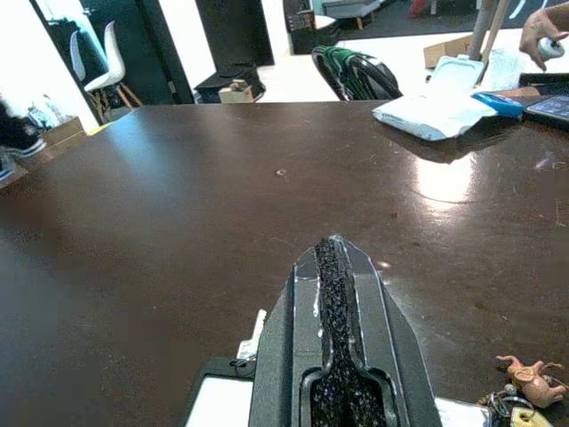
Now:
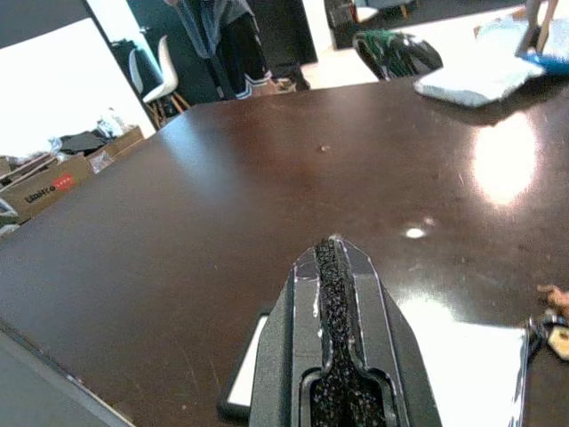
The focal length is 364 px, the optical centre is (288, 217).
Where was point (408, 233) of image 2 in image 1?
hidden
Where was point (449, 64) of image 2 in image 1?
[408, 94]
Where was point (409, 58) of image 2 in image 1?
[366, 78]
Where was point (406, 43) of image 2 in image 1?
[365, 63]
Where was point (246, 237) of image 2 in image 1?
[194, 273]
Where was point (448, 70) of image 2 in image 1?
[407, 102]
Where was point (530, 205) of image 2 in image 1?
[486, 258]
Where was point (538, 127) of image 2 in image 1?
[491, 172]
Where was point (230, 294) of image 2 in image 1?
[173, 343]
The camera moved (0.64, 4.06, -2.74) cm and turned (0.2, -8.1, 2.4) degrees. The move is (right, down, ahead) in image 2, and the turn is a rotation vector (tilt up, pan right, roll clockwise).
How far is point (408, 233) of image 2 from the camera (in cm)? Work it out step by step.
In image 1: hidden, so can't triangulate
Estimated depth ≈ 35.2 cm
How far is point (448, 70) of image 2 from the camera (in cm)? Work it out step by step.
In image 1: (407, 102)
Lens distortion: small
Corrected for the turn = (407, 102) rotated by (-0.2, 8.1, -2.4) degrees = (462, 90)
Parallax in y = 90 - 70 = 20 px
Pixels from centre = 90 - 217 = -127 px
Depth = (focal length * move down - pixels from centre * move ahead) / parallax = (364 * 4.06 - (-127) * (-2.74)) / 20 = (1477.84 - 347.98) / 20 = 1129.86 / 20 = 56.5 cm
